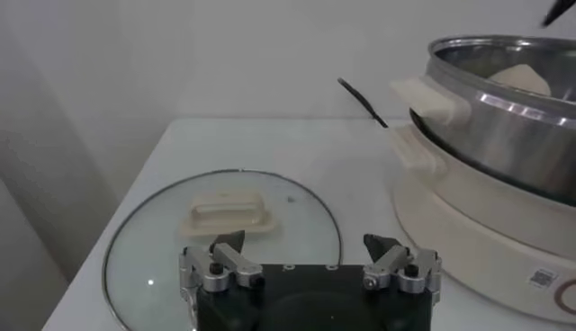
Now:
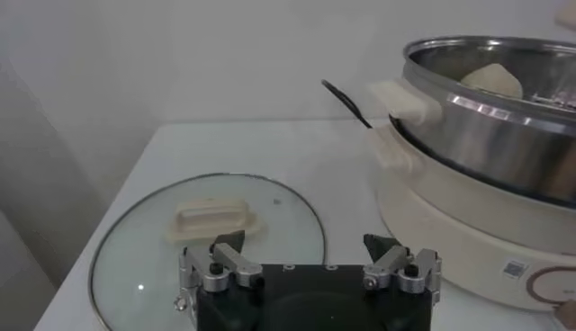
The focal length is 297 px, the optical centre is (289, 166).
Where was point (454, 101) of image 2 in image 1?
[483, 99]
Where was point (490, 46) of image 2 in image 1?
[518, 46]
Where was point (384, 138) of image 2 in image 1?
[406, 138]
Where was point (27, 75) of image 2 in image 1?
[45, 67]
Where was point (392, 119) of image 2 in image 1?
[415, 118]
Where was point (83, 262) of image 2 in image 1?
[96, 255]
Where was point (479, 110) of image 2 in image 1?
[510, 109]
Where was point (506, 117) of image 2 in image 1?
[538, 117]
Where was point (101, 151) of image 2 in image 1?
[114, 145]
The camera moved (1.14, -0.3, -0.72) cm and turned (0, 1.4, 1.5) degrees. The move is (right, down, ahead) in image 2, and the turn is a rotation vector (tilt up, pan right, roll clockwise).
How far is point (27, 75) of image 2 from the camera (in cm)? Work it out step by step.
Match in image 1: (45, 67)
Lens distortion: small
Corrected for the turn = (45, 67) rotated by (0, -1.4, -1.5) degrees = (30, 72)
Disparity in x = 30 - 27 = 3 px, too small to triangulate
Depth by eye ≈ 56.0 cm
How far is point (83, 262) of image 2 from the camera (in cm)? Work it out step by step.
Match in image 1: (96, 255)
Lens distortion: small
Corrected for the turn = (96, 255) rotated by (0, -1.4, -1.5) degrees = (88, 262)
Disparity in x = 88 - 83 = 5 px, too small to triangulate
Depth by eye ≈ 34.4 cm
